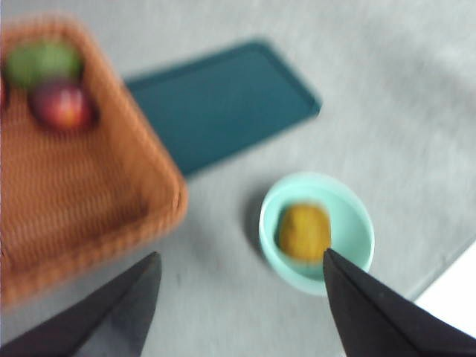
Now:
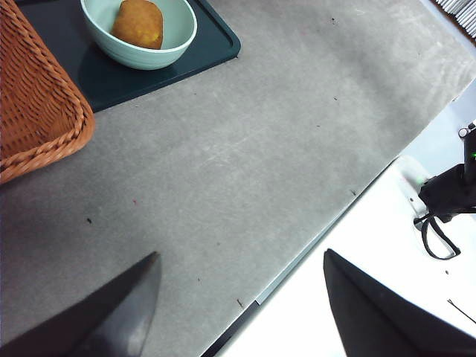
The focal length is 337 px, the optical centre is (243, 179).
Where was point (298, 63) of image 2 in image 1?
[383, 116]
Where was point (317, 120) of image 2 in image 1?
[402, 178]
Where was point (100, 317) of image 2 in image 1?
on the gripper
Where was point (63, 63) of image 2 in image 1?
[164, 130]
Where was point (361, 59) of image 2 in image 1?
[455, 107]
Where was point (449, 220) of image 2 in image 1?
out of view
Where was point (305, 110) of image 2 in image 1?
[388, 167]
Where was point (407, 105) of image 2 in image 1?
out of view
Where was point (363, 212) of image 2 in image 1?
[450, 284]
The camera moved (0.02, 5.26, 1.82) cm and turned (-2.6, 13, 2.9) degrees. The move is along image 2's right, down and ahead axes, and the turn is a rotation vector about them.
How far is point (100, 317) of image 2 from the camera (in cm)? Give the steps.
Same point in image 1: it moves with the camera, so can't triangulate
Depth ≈ 8.0 cm
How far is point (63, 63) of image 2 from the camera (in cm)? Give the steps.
Same point in image 1: (164, 130)
Lens distortion: small
Corrected for the turn = (164, 130) rotated by (2.6, -13, -2.9) degrees = (73, 116)
Parallax in y = 116 - 63 = 53 px
Pixels from centre = 116 - 179 = -63 px
Depth = (focal length · move down - pixels from centre · move ahead) / parallax = (337 · 5.26 - (-63) · 1.82) / 53 = (1772.62 - (-114.66)) / 53 = 1887.28 / 53 = 35.6 cm
